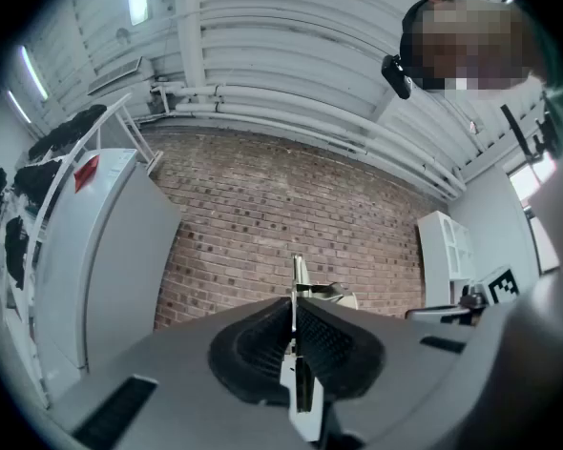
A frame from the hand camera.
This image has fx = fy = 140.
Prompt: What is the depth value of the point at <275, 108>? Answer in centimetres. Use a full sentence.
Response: Looking through the camera, the point at <275, 108> is about 114.5 cm away.

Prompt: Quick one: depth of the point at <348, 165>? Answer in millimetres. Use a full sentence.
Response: The depth of the point at <348, 165> is 1328 mm.

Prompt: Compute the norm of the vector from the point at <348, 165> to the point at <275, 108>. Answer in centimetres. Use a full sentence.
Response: The straight-line distance between the point at <348, 165> and the point at <275, 108> is 92.7 cm.

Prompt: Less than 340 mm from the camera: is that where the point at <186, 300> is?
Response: No.

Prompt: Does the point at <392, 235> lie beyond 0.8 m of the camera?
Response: Yes.

